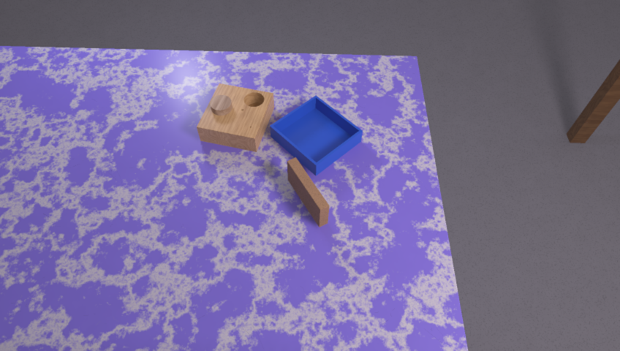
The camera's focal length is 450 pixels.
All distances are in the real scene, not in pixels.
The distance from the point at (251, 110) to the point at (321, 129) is 19 centimetres.
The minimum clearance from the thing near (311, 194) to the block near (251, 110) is 12 centimetres.
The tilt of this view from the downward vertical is 36 deg.
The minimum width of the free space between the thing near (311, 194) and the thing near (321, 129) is 4 centimetres.
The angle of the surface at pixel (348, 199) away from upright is 90 deg.
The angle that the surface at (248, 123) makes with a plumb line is 90 deg.
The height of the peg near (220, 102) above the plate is 2 centimetres.
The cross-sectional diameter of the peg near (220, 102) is 5 centimetres.
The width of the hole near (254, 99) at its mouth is 5 centimetres.
